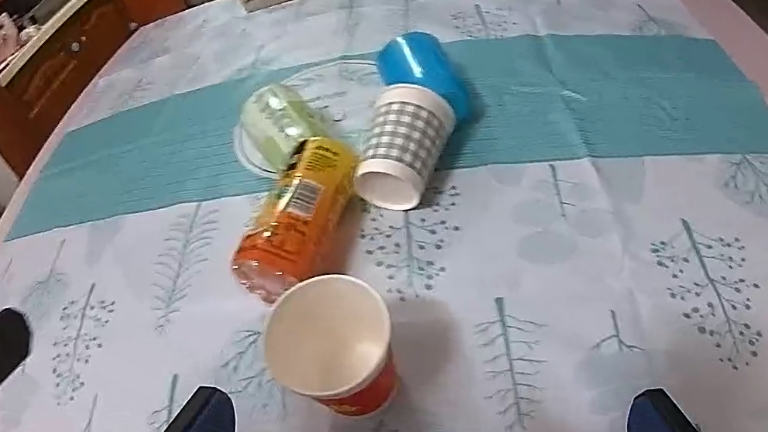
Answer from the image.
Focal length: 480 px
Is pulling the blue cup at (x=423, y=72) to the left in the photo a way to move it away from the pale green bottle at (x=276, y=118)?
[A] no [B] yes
A
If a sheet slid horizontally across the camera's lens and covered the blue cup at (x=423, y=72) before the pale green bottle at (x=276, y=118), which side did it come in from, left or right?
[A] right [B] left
A
